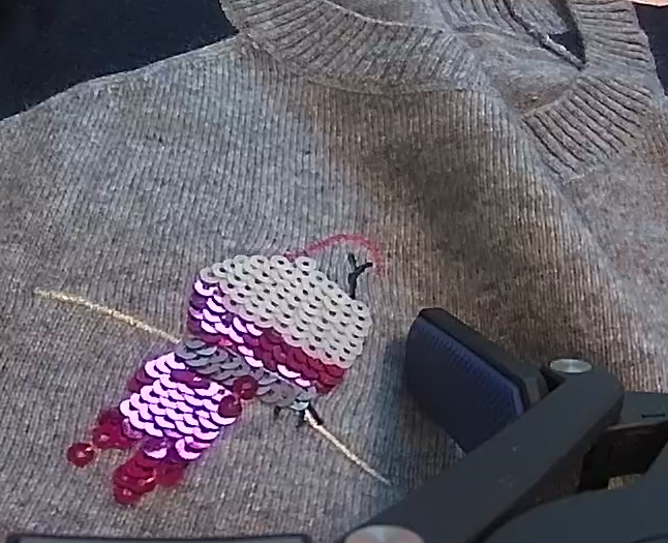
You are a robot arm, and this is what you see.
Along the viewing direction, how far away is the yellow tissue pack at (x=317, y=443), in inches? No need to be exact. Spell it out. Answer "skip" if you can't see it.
skip
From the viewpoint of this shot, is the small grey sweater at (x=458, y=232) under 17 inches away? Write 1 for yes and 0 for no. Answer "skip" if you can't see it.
1
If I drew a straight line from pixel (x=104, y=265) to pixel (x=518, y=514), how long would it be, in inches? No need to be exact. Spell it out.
four inches
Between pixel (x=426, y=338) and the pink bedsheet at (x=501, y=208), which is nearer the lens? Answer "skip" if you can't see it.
skip
